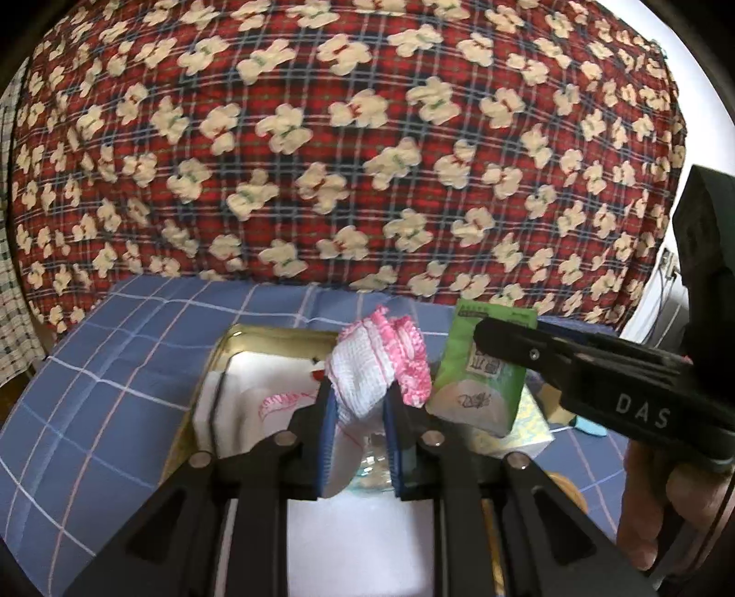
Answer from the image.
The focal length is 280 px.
The depth at the gold tin tray at pixel (271,333) is 28.9 cm.
The spot at pixel (506,124) lies at roughly 30.6 cm from the camera.
Looking through the camera, the spot at pixel (376,287) is about 47.4 cm away.
Comparing the spot at pixel (459,386) and the spot at pixel (205,230), the more distant object is the spot at pixel (205,230).
Along the camera's viewing axis, the spot at pixel (488,334) is 12.8 cm out.
Relative to the camera, the spot at pixel (182,385) sits at a depth of 24.9 cm.
From the viewpoint of this photo, the spot at pixel (481,119) is 30.3 cm away.
The 3D distance between the spot at pixel (376,287) and the spot at pixel (506,124) comes to 34.9 cm.
